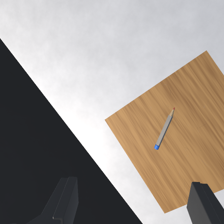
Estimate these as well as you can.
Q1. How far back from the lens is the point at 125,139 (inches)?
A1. 18.0 in.

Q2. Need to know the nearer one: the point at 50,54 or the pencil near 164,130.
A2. The pencil near 164,130.

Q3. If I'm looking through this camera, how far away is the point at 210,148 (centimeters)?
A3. 39.4 cm.

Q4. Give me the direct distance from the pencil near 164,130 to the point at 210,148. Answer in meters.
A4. 0.100 m.

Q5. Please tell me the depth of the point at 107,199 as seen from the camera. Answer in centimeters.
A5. 92.8 cm.

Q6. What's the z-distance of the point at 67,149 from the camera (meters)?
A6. 0.954 m.

